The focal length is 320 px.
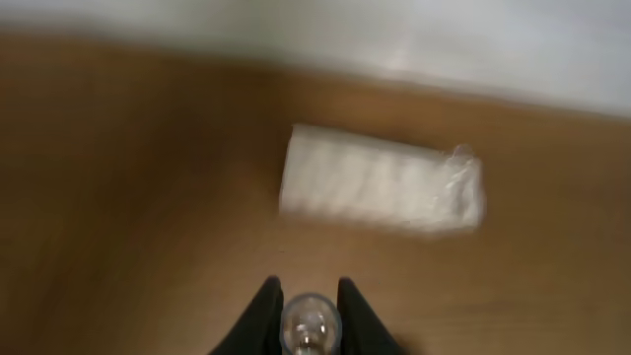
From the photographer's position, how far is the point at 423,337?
34.2 cm

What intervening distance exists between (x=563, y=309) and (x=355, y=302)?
42.6 centimetres

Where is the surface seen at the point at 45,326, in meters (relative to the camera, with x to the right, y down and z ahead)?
(-0.248, 0.141, 0.300)

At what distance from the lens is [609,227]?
402mm

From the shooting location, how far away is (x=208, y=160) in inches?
14.00

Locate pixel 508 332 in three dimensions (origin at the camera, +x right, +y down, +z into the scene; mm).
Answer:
(224, 173, 355)

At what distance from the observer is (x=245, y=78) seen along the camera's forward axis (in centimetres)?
38.3

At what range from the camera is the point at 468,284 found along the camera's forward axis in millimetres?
362

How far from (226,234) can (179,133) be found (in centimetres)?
12.5

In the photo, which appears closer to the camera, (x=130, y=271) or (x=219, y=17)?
(x=130, y=271)

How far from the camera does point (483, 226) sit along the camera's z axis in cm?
38.0

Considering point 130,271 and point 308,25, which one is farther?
point 308,25

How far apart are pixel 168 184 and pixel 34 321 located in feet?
0.570

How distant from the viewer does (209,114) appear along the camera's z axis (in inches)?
14.46

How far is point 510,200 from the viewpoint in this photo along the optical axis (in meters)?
0.392

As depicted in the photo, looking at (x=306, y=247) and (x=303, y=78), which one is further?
(x=303, y=78)

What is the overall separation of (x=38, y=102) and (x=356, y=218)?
1.224 ft
